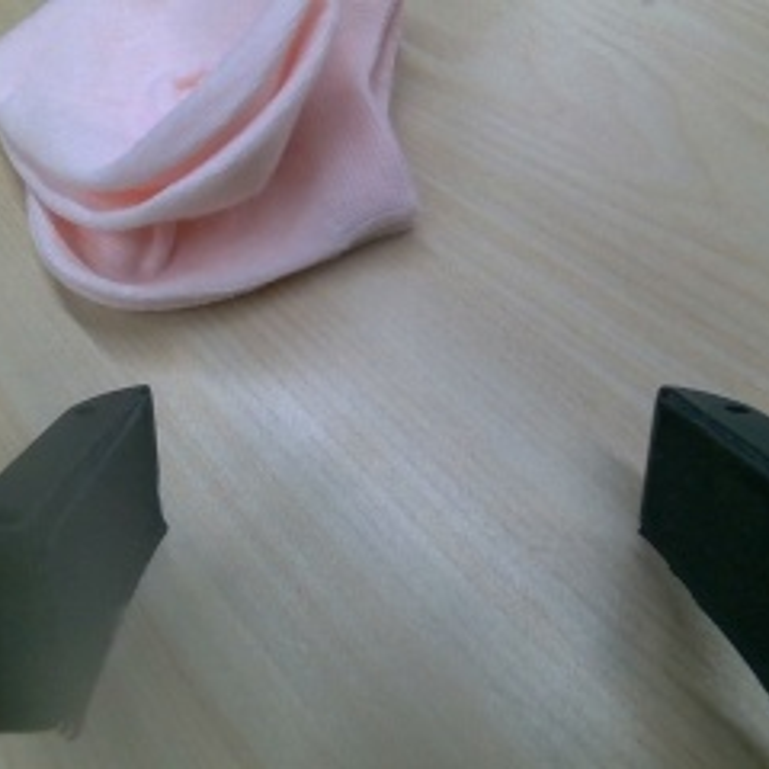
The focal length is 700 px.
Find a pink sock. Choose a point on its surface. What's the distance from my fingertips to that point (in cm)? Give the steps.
Where the fingertips would meet: pixel (396, 424), depth ~ 11.2 cm
Pink sock: pixel (190, 110), depth ~ 11.2 cm
Forward = object depth - fingertip depth = 11.2 - 11.2 = 0.0 cm
Right of the fingertips ~ -3.3 cm
Down from the fingertips ~ -5.0 cm
Straight-line distance = sqrt(forward**2 + right**2 + down**2) = sqrt(0.0**2 + (-3.3)**2 + (-5.0)**2) = 6.0 cm
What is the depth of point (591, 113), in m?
0.15
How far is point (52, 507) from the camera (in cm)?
6.5
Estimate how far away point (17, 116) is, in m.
0.14
